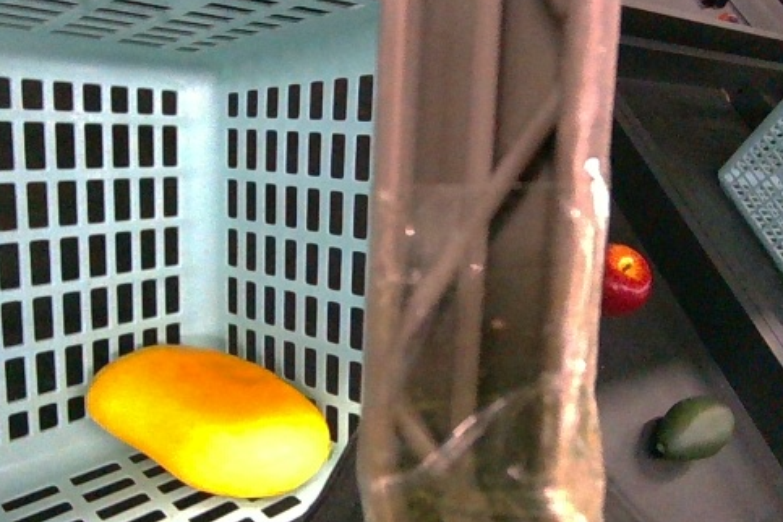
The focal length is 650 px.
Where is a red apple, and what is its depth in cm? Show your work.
Position in the image: (626, 269)
Edge pixels: (625, 313), (630, 247)
Size in pixels = √((630 - 625)² + (313 - 247)²) = 66 px
Real size ≈ 7.7 cm
Depth = focal length × real size / size in pixels = 650 × 7.7 / 66 = 75.8 cm
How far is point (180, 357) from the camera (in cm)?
33.0
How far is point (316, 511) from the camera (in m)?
0.066
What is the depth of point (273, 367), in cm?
35.0
